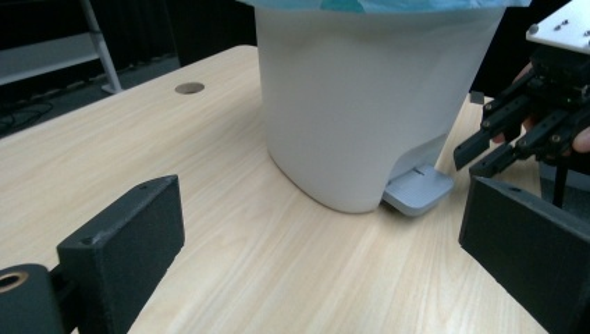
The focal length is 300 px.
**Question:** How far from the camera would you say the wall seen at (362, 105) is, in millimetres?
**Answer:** 224

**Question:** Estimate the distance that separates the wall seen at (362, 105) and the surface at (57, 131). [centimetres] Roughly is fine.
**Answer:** 41

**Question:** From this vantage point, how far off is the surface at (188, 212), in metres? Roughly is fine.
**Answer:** 0.29

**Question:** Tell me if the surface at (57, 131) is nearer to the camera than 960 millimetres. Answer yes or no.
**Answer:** yes

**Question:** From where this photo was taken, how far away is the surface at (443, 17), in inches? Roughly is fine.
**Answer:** 7

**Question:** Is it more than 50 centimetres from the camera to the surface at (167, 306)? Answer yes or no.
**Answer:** no

